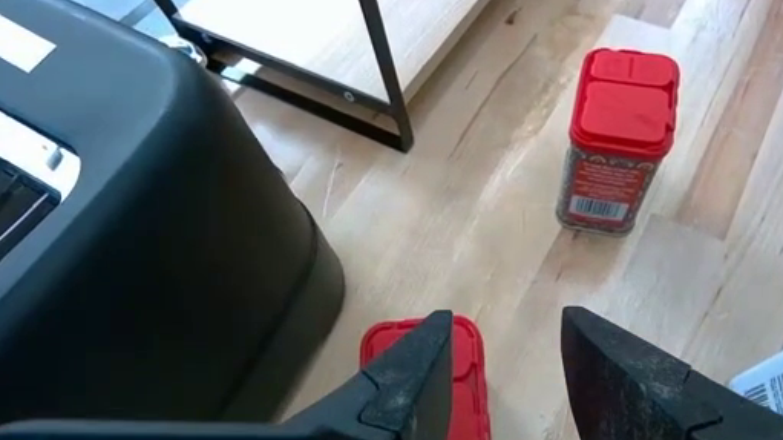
What's the minimum gripper opening that fits around the red-topped spice jar at (622, 124)?
1. 1.0 inches 2. 0.5 inches 3. 1.8 inches
3. 1.8 inches
What's the physical length of the red-topped spice jar at (622, 124)?
1. 3.9 inches 2. 6.3 inches
1. 3.9 inches
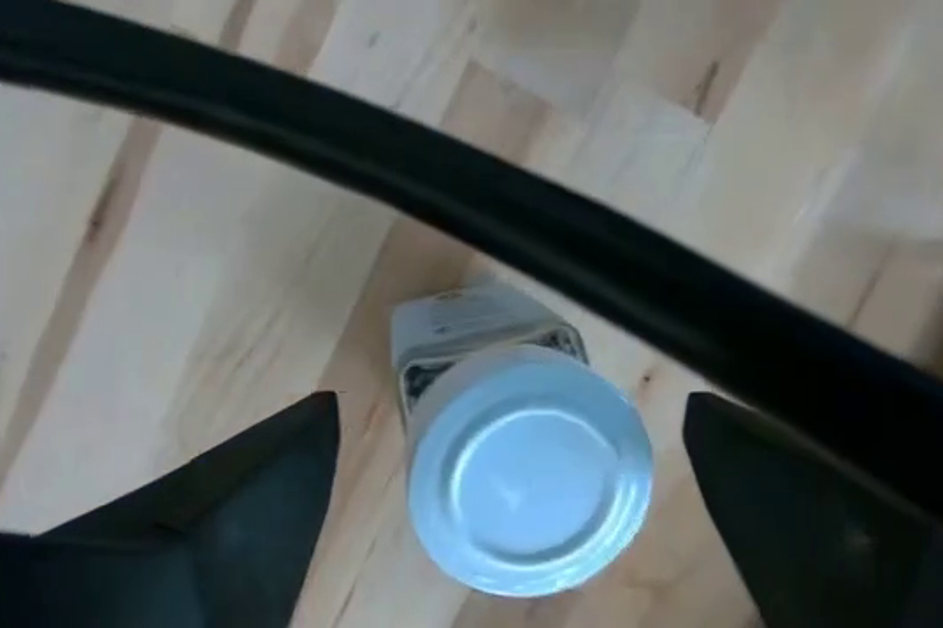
What's the minimum gripper opening that fits around the white cap at (531, 467)?
1. 1.7 inches 2. 8.8 inches 3. 5.1 inches 4. 2.9 inches
1. 1.7 inches
